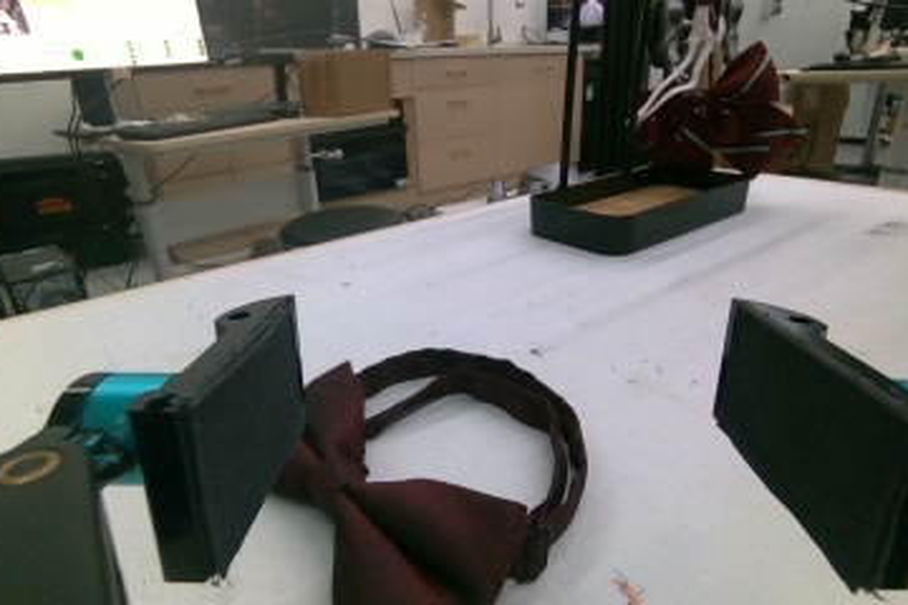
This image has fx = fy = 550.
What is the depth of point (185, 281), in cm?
39.4
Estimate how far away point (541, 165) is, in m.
3.468
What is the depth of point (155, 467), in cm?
6.5
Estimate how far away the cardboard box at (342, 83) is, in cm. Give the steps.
Real span ~ 27.2 cm
Opposite edges: (298, 83), (389, 83)
Apparent span = 389 - 298 = 91 px
Distance from the camera = focal length * real span / apparent span = 550 * 27.2 / 91 = 164.4 cm
